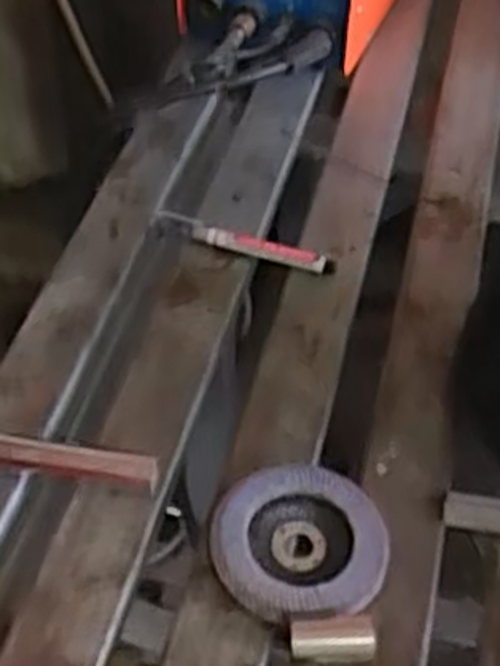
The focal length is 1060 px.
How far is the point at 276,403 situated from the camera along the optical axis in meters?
0.640

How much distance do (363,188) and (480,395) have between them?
0.663 ft

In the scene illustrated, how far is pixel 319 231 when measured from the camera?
713 mm

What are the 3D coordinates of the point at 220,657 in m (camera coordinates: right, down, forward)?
(-0.014, 0.154, 0.528)

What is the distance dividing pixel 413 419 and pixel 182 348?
0.144 metres

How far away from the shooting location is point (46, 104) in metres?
1.532

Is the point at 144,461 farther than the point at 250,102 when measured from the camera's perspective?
No

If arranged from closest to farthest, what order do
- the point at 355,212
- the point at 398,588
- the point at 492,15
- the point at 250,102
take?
1. the point at 398,588
2. the point at 355,212
3. the point at 250,102
4. the point at 492,15

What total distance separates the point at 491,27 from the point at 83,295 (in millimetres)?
449

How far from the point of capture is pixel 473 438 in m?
0.603

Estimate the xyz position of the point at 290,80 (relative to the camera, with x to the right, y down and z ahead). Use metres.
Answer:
(0.031, -0.192, 0.794)

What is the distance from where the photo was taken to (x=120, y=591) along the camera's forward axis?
1.809ft

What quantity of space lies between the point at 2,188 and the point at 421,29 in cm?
90.2

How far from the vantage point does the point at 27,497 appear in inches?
23.02

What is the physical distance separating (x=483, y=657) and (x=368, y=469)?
0.376 ft

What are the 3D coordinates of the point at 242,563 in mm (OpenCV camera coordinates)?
(-4, 116, 554)

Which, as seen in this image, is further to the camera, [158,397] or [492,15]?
[492,15]

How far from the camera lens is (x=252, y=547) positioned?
1.864 feet

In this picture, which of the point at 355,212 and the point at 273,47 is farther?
the point at 273,47

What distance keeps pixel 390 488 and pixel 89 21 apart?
0.922 metres

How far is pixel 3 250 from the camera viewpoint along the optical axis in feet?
5.596

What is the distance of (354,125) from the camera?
795 millimetres

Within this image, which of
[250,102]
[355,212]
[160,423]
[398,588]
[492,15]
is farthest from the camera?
[492,15]
